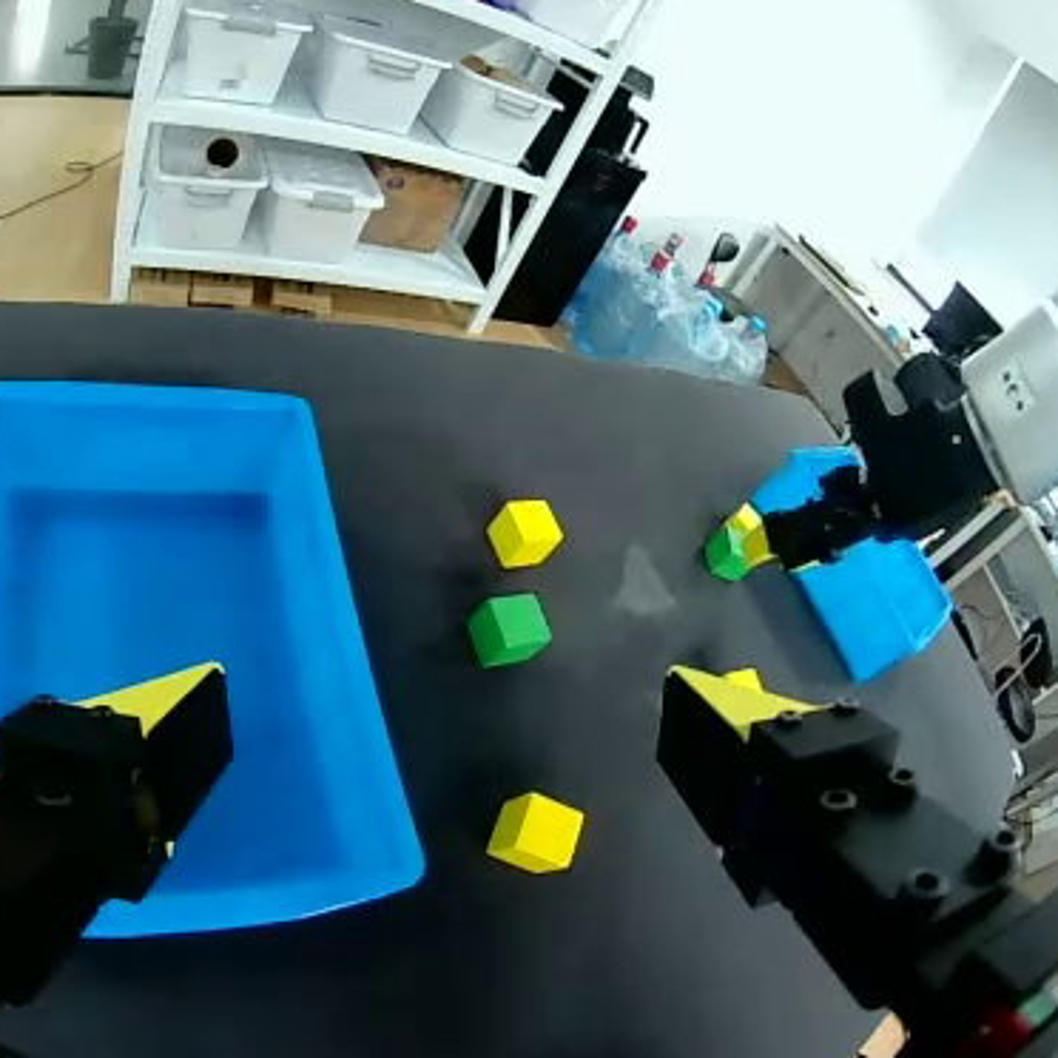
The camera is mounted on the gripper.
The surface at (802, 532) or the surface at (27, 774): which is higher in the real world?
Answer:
surface at (27, 774)
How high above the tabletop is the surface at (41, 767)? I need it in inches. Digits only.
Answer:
7.4
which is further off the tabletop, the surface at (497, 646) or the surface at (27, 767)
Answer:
surface at (27, 767)
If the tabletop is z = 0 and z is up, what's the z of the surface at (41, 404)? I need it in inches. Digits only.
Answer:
2.5
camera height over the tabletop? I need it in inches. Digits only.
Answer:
10.8
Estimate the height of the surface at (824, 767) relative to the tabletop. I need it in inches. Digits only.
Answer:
9.0
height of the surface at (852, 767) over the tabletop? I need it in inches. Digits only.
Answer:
9.1
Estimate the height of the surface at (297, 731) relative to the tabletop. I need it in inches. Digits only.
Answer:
0.0
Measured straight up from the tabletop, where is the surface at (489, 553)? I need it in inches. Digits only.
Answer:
0.0
